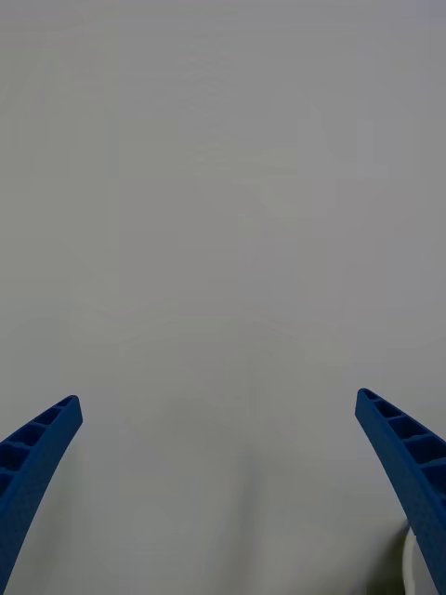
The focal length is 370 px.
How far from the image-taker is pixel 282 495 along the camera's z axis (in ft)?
0.827

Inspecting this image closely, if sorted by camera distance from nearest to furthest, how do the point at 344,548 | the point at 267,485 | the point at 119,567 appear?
1. the point at 119,567
2. the point at 267,485
3. the point at 344,548

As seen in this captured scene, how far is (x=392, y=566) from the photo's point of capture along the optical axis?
307 mm

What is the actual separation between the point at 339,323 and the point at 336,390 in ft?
0.158

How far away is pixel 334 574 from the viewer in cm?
27.6

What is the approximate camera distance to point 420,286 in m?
0.287

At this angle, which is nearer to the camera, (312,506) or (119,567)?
(119,567)

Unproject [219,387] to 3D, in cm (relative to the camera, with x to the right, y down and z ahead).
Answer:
(-0.1, 5.6, 23.2)

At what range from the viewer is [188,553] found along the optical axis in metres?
0.224

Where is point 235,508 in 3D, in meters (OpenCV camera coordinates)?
(0.009, 0.137, 0.239)

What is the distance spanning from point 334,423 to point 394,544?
0.452ft

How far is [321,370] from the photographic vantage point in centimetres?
25.5

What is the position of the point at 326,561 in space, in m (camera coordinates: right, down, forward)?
(0.078, 0.196, 0.270)

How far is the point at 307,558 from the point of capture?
261mm

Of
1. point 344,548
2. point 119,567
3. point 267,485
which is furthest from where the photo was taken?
point 344,548

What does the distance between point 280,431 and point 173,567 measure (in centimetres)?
10.5

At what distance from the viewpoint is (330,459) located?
26.5 centimetres

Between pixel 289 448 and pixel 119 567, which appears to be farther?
pixel 289 448

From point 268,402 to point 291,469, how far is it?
0.177 feet

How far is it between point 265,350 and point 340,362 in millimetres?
61

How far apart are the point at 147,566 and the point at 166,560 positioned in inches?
0.46

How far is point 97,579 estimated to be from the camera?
0.677 feet
